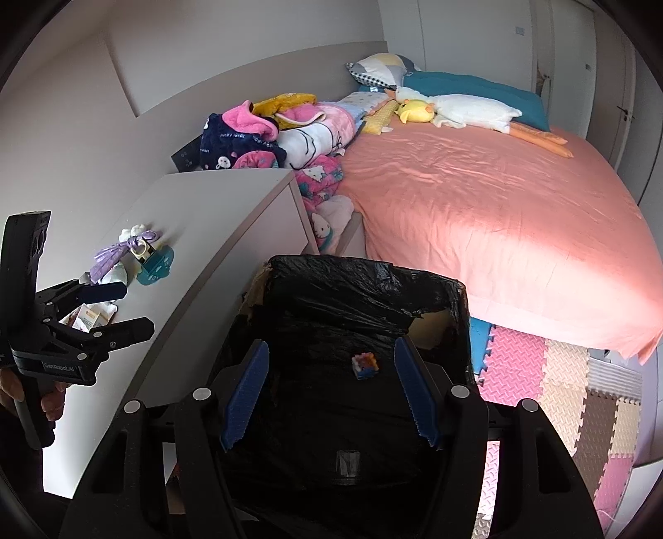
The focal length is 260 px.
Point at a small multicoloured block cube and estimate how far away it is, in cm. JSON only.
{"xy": [365, 365], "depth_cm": 45.5}
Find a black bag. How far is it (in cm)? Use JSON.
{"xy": [365, 270], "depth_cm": 38.5}
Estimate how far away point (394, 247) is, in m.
0.847
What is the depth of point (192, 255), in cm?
33.7
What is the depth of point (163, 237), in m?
0.387
